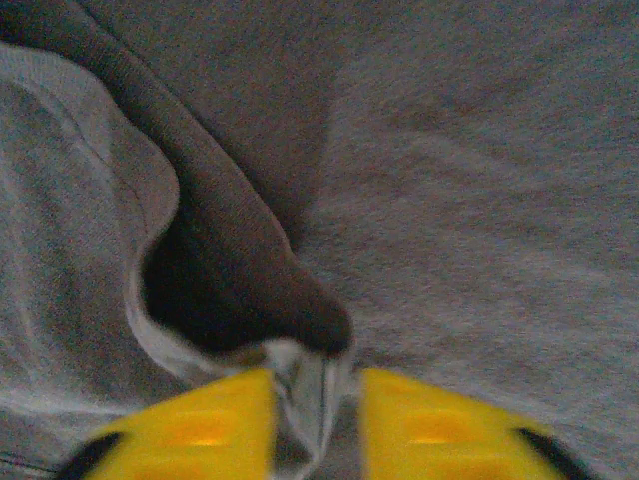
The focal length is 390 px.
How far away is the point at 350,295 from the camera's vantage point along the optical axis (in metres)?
0.116

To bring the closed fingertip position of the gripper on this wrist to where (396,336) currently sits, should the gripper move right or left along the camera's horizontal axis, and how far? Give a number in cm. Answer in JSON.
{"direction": "right", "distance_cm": 2.4}

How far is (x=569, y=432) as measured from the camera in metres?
0.123

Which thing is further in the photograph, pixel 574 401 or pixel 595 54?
pixel 574 401

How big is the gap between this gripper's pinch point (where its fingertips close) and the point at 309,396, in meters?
0.022

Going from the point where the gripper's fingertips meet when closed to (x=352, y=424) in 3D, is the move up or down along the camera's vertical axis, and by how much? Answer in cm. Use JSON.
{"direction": "down", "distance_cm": 2.7}

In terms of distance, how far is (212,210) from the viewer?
10.8 cm

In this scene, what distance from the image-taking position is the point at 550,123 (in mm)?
91

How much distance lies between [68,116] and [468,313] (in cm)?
12.5

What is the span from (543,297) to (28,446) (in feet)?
0.696

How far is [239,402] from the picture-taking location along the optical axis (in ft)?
0.240

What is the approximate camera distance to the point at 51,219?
12.0 centimetres

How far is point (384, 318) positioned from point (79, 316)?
0.103 metres

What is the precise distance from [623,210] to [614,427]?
71 mm

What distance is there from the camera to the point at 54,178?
0.375 feet

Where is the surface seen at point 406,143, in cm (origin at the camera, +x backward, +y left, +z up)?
(-9.7, -2.3, 2.4)

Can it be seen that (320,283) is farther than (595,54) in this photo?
Yes

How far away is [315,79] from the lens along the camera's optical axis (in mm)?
95

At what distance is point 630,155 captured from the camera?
0.298 feet

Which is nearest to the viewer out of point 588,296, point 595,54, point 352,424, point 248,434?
point 248,434

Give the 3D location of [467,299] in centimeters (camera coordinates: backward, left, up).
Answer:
(-11.1, -4.4, -1.6)

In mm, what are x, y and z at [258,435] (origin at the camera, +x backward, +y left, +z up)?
(-74, 11, -37)

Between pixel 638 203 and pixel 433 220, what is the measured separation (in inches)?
1.90

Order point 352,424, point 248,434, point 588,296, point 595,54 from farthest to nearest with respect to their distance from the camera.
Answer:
1. point 352,424
2. point 588,296
3. point 595,54
4. point 248,434

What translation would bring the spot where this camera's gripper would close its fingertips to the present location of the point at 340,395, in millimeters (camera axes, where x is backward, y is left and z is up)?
(-28, -8, -12)

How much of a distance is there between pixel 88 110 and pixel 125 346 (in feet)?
0.255
